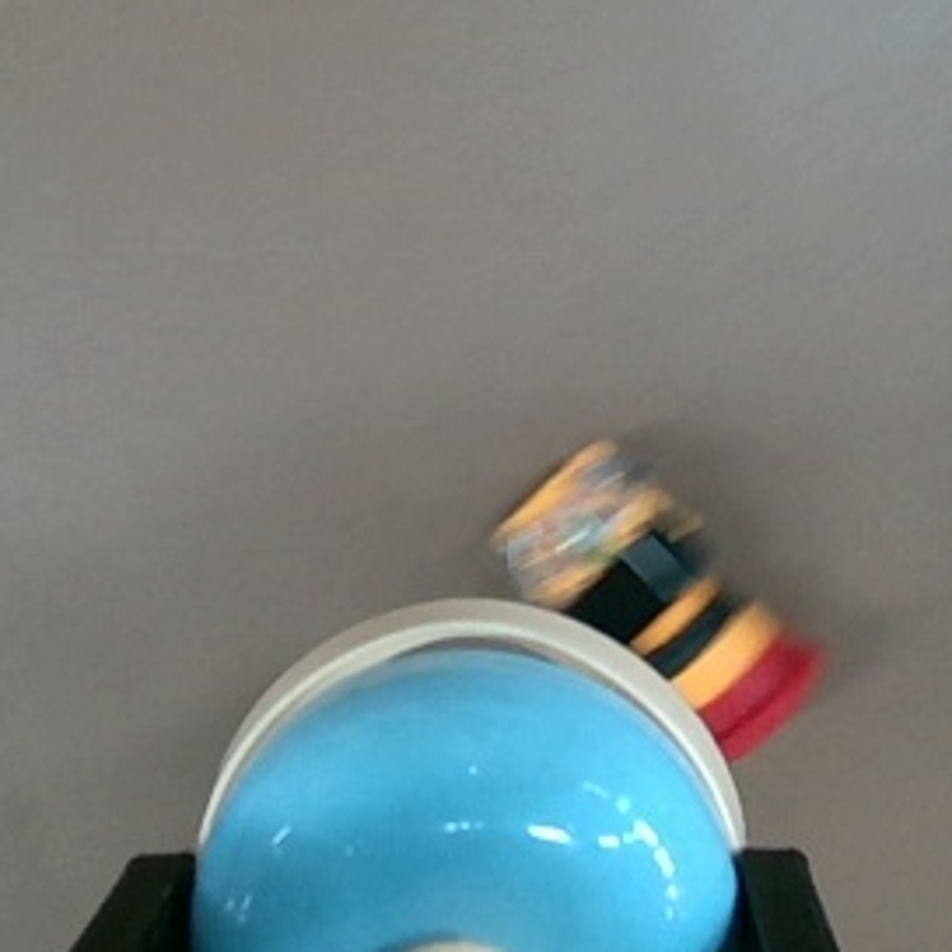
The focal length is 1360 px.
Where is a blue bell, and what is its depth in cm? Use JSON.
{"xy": [477, 883], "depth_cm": 12.6}
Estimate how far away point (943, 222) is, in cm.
32.3
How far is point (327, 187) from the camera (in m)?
0.330
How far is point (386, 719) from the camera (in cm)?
13.6
